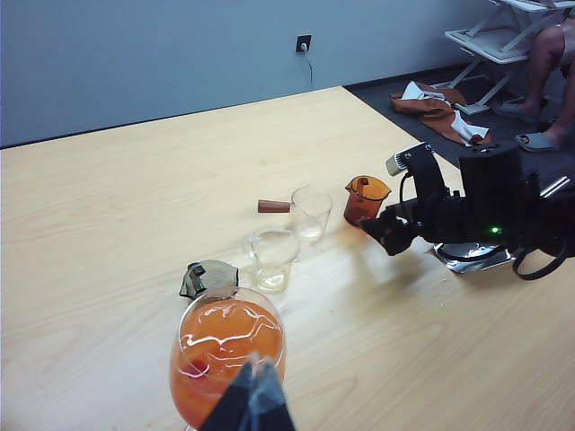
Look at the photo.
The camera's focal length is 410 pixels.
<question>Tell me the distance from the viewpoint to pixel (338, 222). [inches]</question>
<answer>~25.1 inches.</answer>
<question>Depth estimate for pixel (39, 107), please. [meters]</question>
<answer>~1.736 meters.</answer>
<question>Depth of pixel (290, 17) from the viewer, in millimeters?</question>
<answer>~2204 millimeters.</answer>
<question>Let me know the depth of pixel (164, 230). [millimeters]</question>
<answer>~569 millimeters.</answer>
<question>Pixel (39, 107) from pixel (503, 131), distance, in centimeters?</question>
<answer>~274.9 centimeters.</answer>
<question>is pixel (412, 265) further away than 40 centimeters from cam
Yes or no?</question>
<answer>Yes.</answer>
